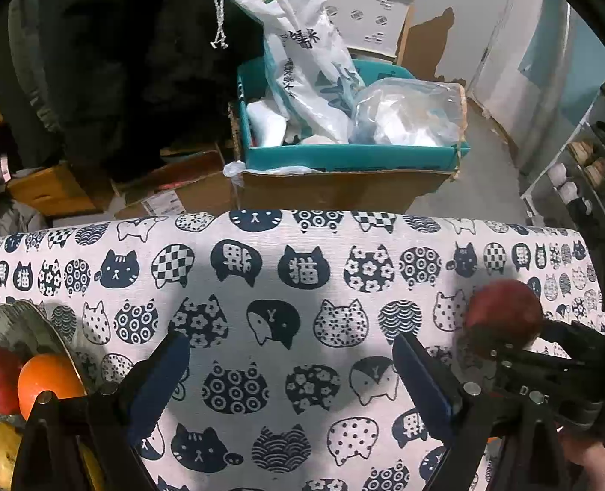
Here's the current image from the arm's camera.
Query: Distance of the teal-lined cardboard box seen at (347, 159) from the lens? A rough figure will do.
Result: Approximately 32 centimeters.
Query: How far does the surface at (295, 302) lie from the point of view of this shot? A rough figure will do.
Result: Approximately 18 centimeters.
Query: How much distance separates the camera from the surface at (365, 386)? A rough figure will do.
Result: Approximately 16 centimeters.
